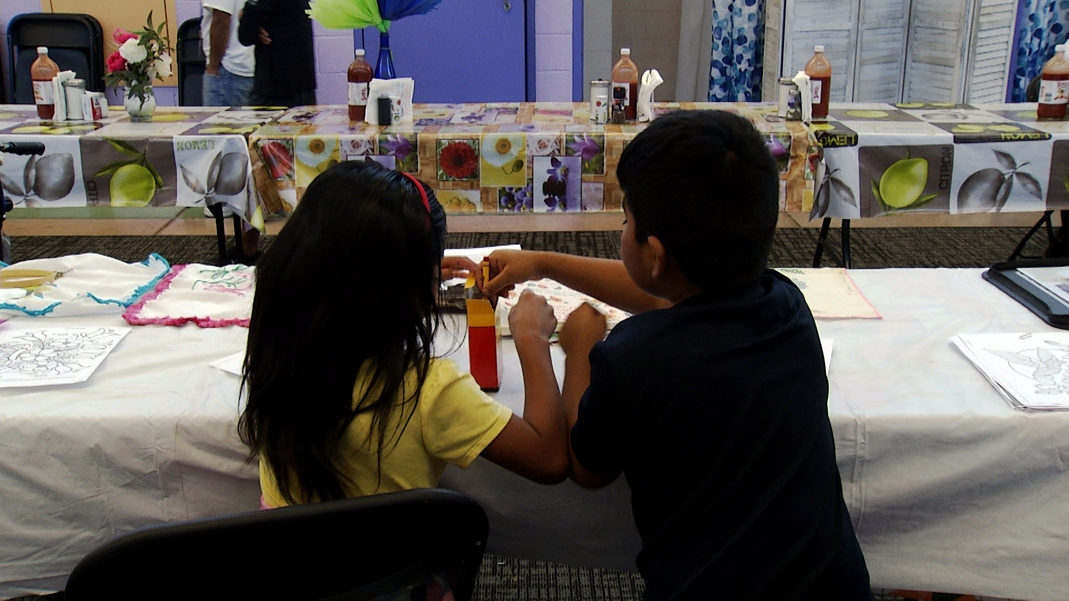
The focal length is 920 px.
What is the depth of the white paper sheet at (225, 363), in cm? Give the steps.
Endpoints: (210, 363), (243, 363)
Real size: about 4.7 cm
Apparent size = 243 - 210 = 33 px
Depth = focal length * real size / apparent size = 920 * 4.7 / 33 = 131.0 cm
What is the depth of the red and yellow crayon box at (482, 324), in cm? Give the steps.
Endpoints: (481, 260), (491, 392)
Real size: about 17.6 cm
Apparent size = sqrt((491 - 481)^2 + (392 - 260)^2) = 132 px
Depth = focal length * real size / apparent size = 920 * 17.6 / 132 = 122.7 cm
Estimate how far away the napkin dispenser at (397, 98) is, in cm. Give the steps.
Endpoints: (366, 104), (412, 104)
Real size: about 14.1 cm
Apparent size = 412 - 366 = 46 px
Depth = focal length * real size / apparent size = 920 * 14.1 / 46 = 282.0 cm
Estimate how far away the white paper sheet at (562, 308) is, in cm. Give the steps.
Endpoints: (497, 320), (629, 313)
Real size: about 22.2 cm
Apparent size = sqrt((629 - 497)^2 + (320 - 313)^2) = 132 px
Depth = focal length * real size / apparent size = 920 * 22.2 / 132 = 154.7 cm
